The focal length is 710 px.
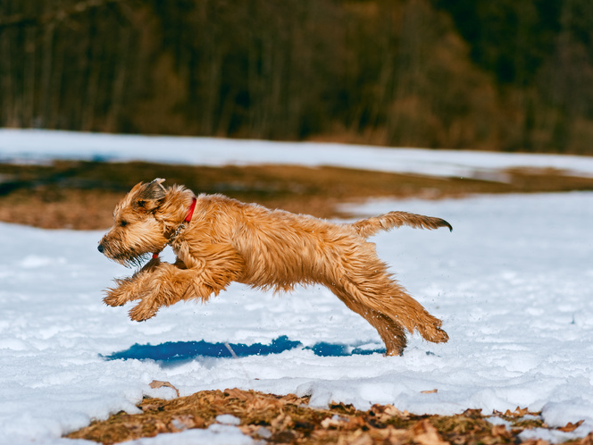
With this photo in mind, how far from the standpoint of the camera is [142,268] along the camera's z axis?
5458mm

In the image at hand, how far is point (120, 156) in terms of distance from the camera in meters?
25.3

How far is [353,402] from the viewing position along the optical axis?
426 centimetres

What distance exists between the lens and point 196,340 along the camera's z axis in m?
6.25

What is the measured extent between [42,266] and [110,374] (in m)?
5.09

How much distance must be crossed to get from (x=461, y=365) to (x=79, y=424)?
2.75 meters

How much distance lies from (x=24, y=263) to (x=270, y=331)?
4592 mm

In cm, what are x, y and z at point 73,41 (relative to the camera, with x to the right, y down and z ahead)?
(-1328, -1078, 4194)

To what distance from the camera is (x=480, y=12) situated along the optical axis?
166 feet

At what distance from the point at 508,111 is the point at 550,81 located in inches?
192

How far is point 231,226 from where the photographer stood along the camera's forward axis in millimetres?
5369

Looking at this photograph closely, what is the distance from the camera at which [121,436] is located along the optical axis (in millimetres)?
3755

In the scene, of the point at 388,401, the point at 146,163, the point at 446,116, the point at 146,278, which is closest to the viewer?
the point at 388,401

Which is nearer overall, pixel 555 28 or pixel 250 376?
pixel 250 376

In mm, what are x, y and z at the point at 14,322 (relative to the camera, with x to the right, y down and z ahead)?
(-2640, 933, 6588)

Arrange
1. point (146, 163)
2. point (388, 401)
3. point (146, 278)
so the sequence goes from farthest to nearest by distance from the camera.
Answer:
point (146, 163), point (146, 278), point (388, 401)

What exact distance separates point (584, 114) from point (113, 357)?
1968 inches

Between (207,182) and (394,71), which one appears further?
(394,71)

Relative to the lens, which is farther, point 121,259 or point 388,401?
point 121,259

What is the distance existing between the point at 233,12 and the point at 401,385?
13.3m

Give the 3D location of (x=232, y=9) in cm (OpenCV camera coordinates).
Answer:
(-146, -487, 1613)

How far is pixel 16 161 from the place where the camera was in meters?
22.0

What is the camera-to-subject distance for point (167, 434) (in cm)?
369
